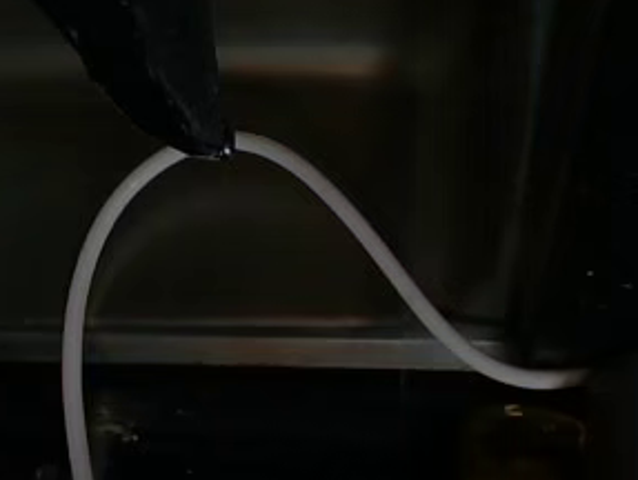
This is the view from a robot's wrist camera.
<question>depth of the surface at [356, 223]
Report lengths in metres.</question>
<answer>0.385 metres</answer>
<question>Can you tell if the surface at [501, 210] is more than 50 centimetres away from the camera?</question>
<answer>No</answer>
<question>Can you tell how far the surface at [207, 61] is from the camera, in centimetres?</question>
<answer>10.5 centimetres</answer>
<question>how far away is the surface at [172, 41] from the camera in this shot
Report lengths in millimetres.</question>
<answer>91 millimetres</answer>
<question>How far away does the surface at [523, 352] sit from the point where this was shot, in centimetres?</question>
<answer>39.0 centimetres</answer>
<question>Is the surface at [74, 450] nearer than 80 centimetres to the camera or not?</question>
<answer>Yes</answer>
